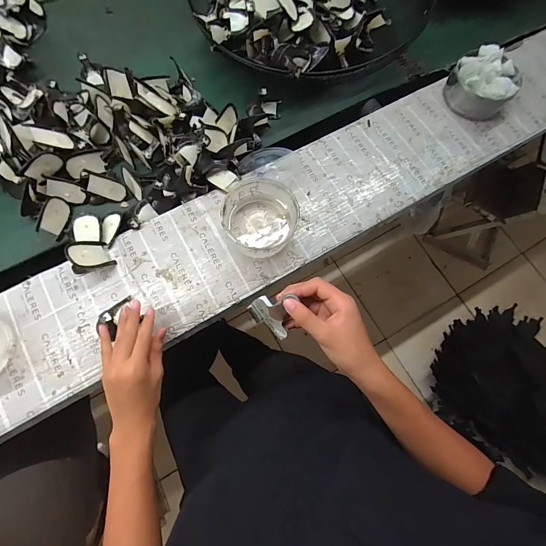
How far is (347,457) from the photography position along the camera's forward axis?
1.044 feet

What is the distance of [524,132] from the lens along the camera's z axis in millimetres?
626

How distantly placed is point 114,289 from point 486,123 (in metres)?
0.76

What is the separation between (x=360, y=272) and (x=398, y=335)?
12.31 inches

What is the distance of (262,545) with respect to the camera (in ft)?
0.85

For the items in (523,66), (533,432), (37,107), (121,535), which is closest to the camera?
(121,535)

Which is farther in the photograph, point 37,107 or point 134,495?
point 37,107

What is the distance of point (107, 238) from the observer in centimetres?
52.2

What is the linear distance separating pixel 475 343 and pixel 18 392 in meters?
1.38

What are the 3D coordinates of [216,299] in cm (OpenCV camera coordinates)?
(-8.9, 4.2, 49.9)

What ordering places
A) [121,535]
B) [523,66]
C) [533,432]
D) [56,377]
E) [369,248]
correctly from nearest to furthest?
[121,535] → [56,377] → [523,66] → [533,432] → [369,248]

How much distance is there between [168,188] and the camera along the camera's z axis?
0.56 metres

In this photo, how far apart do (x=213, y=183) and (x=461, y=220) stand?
1.24 meters

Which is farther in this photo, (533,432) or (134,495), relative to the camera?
(533,432)

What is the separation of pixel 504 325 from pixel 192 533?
1.46 meters

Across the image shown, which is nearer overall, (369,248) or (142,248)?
(142,248)

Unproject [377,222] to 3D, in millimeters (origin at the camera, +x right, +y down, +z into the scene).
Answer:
(183, -89, 552)

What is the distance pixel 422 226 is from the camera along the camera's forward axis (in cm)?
108.7

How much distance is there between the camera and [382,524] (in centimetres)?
23.0

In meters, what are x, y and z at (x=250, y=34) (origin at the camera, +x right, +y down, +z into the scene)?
(-0.040, -0.422, 0.556)

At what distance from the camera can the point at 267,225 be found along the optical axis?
530 mm

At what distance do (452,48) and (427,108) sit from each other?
258 mm

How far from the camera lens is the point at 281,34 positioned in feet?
1.88
